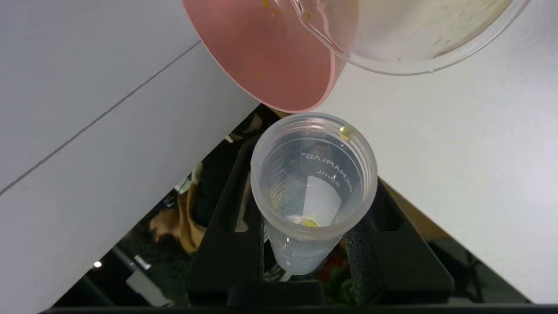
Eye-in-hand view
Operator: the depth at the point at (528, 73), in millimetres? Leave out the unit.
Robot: 174
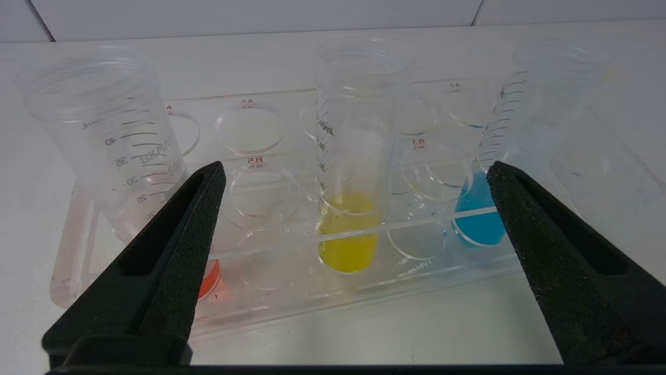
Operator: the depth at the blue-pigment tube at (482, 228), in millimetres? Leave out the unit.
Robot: 197
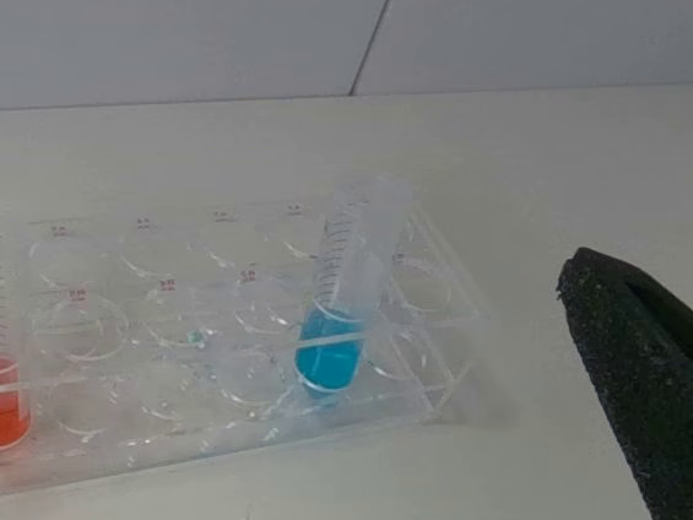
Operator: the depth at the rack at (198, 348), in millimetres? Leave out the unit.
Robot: 397
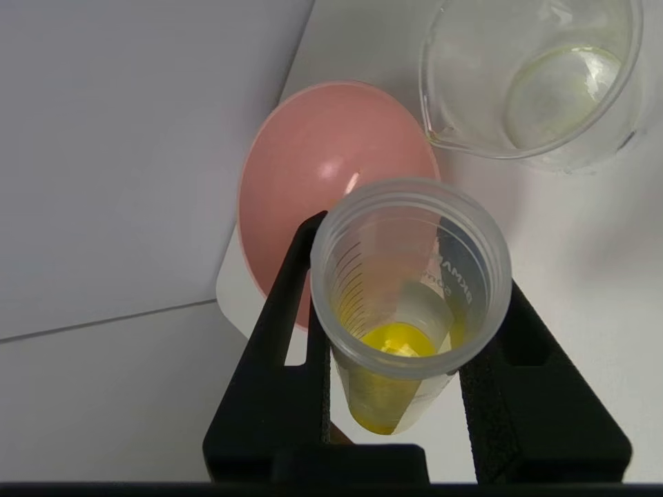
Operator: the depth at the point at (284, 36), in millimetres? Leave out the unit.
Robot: 352
